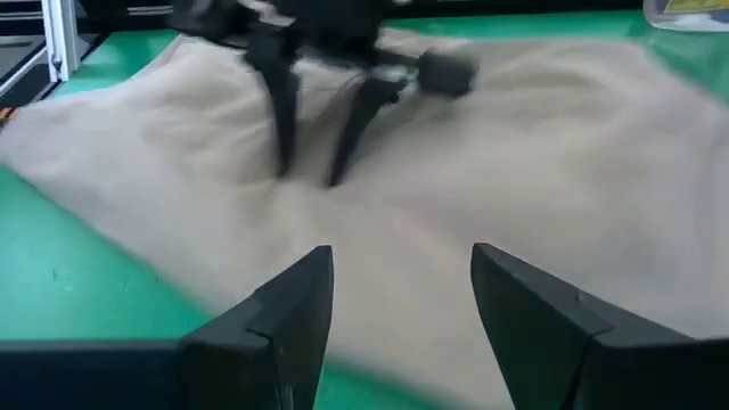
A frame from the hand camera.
Is the khaki garment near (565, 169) less than 45 centimeters from where the fingers end?
[A] Yes
[B] No
A
